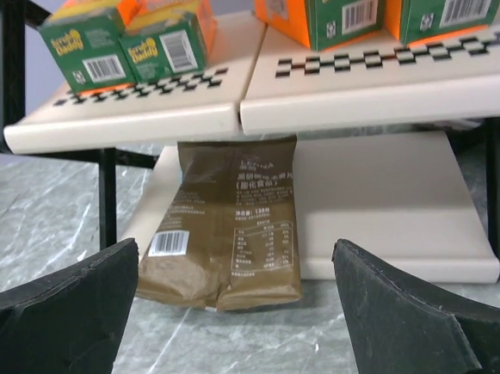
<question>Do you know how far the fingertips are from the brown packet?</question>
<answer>About 10.4 in straight-line.</answer>
